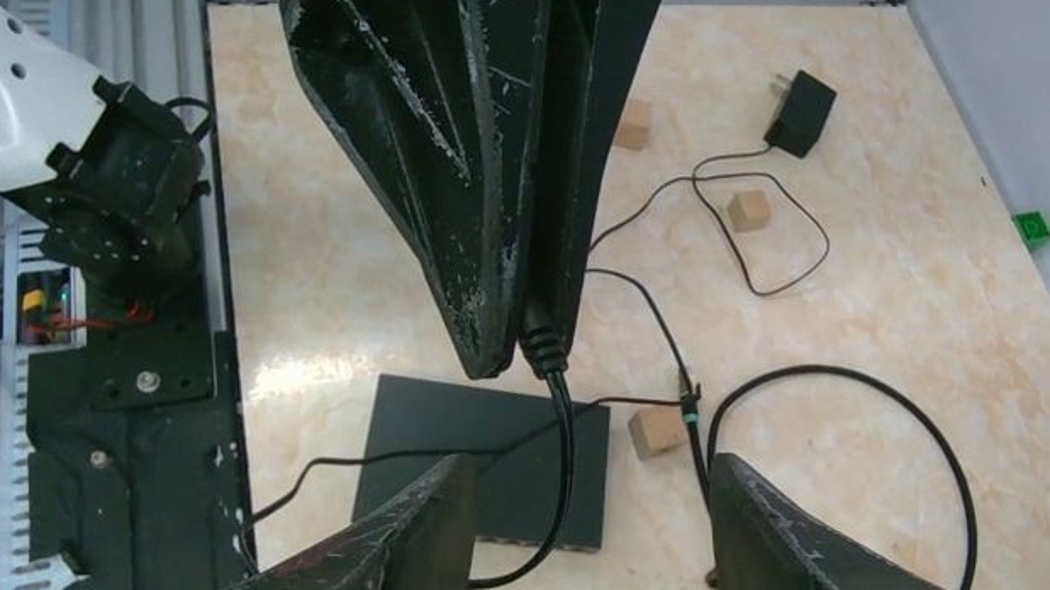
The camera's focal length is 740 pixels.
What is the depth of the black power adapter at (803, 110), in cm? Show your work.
Physical size: about 7.5 cm
Edge pixels: (785, 151), (817, 79)
Size in the image = sqrt((817 - 785)^2 + (151 - 79)^2) = 79 px
Depth = focal length * physical size / size in the image = 740 * 7.5 / 79 = 70.3 cm
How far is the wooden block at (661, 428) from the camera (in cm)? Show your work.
Physical size: about 3.8 cm
Edge pixels: (631, 437), (683, 422)
Size in the image = sqrt((683 - 631)^2 + (437 - 422)^2) = 54 px
Depth = focal length * physical size / size in the image = 740 * 3.8 / 54 = 52.1 cm
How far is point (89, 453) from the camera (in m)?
0.443
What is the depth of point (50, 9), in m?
0.555
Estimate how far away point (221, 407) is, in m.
0.477
